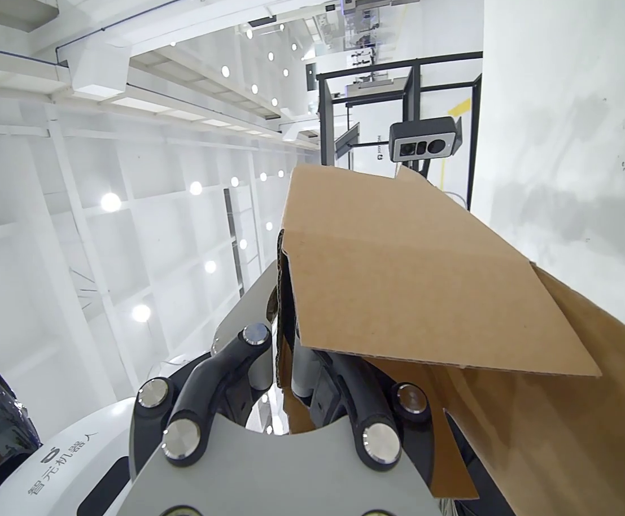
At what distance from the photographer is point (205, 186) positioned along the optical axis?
15.576 feet

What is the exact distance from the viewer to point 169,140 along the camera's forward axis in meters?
4.070

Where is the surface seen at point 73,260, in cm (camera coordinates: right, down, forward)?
(-277.5, 3.6, 288.1)

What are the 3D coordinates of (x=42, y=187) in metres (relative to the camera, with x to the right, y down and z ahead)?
(-2.942, -0.761, 2.631)

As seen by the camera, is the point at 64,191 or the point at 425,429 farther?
the point at 64,191

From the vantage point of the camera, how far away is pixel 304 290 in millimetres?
78

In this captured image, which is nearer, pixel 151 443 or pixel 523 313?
pixel 151 443

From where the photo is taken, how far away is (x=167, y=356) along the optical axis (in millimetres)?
3920

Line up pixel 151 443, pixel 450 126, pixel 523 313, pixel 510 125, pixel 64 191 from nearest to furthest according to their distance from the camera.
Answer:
pixel 151 443 → pixel 523 313 → pixel 450 126 → pixel 510 125 → pixel 64 191

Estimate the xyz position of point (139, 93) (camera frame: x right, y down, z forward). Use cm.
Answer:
(-225.0, -212.5, 324.3)

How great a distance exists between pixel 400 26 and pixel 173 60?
3.267m

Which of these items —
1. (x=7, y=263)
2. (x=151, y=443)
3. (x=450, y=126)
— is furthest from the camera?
(x=7, y=263)

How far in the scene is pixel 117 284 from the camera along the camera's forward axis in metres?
3.334

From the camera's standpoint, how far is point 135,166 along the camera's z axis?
11.847ft

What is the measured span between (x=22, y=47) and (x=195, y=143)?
7.854 feet

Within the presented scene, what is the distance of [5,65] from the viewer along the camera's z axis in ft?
6.658

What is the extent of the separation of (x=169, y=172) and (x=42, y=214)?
1.862 m

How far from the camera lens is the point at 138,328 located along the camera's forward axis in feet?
11.672

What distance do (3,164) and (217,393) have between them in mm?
3901

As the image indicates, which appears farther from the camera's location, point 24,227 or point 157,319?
point 157,319

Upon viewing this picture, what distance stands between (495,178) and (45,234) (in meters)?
3.803

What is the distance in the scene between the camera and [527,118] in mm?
358

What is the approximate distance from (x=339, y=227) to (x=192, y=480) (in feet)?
0.262
